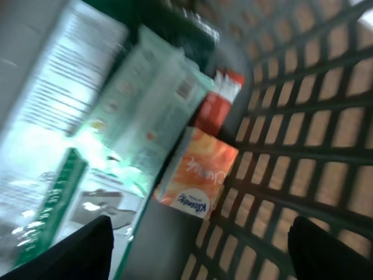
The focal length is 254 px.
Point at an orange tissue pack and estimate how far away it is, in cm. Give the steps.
Pixel: (197, 175)
Edges: (179, 209), (215, 139)
Span in the image = sqrt((215 - 179)**2 + (209 - 139)**2) = 79 px
True span ~ 7.0 cm
Distance from the camera = focal length * true span / span in the image = 254 * 7.0 / 79 = 22.5 cm
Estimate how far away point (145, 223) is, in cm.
23.9
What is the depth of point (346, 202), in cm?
13.8
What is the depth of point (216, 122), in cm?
26.0
